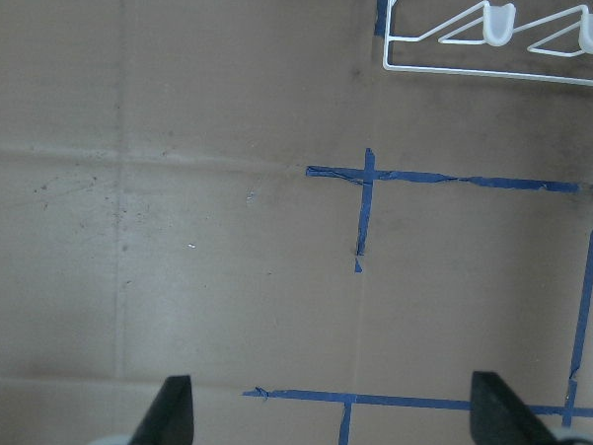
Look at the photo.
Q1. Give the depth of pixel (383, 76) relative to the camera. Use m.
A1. approximately 0.454 meters

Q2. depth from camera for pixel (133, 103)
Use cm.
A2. approximately 45.7 centimeters

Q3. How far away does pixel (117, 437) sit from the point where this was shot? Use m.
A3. approximately 0.503 meters

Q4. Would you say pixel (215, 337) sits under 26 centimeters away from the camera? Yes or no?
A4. no

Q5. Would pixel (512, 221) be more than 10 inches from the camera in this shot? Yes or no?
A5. yes

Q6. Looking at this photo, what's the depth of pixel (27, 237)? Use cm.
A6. approximately 47.4 centimeters

